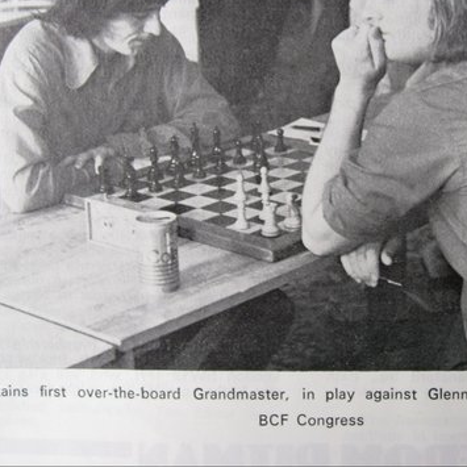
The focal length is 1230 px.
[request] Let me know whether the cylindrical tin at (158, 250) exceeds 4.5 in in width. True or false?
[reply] false
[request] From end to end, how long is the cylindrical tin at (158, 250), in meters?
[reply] 0.120 m
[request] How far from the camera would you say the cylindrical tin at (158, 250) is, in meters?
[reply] 1.822 m
